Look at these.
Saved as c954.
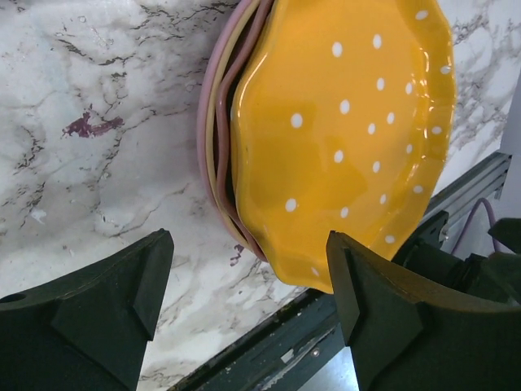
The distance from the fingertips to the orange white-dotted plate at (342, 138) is 9.2 cm.
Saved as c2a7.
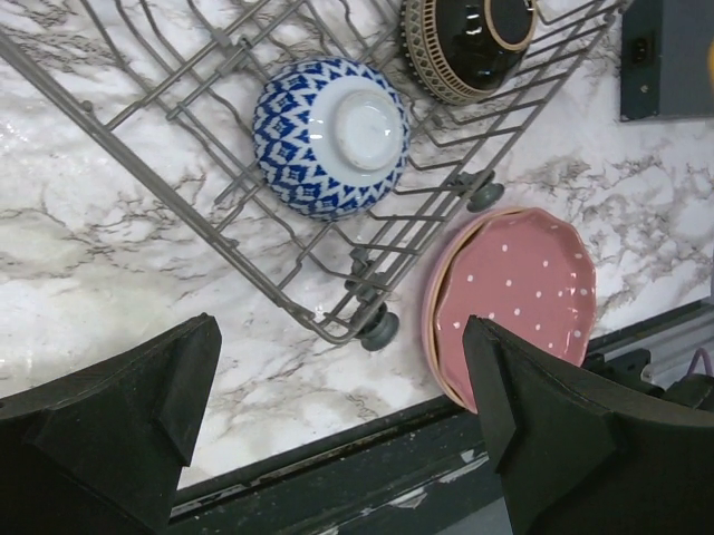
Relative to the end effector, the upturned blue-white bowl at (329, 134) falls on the left.
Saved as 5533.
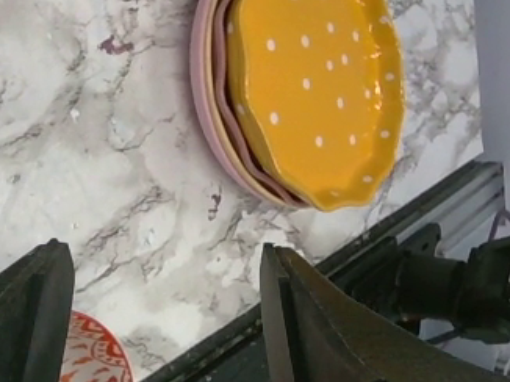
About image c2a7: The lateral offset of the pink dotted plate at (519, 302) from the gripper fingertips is 15.8 cm right.
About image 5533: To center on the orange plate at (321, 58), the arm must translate right.
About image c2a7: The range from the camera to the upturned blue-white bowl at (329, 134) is 26.5 cm.
